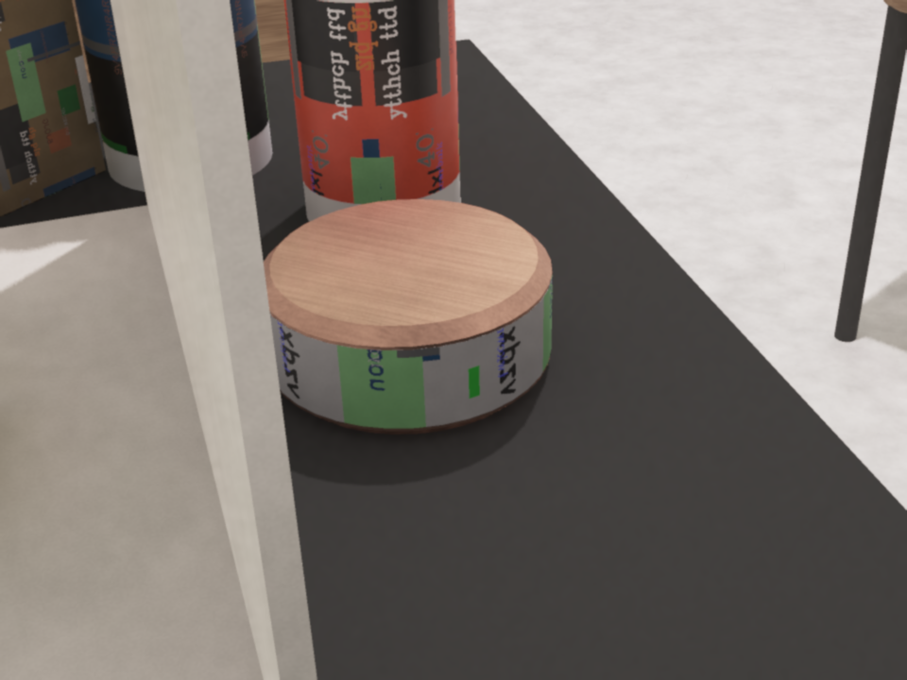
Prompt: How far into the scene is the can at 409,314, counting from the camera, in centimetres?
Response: 31.4

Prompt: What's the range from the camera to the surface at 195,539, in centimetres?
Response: 28.5

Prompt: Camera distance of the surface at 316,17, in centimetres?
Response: 38.9

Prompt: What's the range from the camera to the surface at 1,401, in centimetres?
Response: 33.8

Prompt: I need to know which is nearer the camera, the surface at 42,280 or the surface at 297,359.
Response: surface at 297,359

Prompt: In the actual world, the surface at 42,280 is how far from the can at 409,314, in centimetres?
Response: 15.1

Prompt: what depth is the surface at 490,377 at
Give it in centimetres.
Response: 32.2

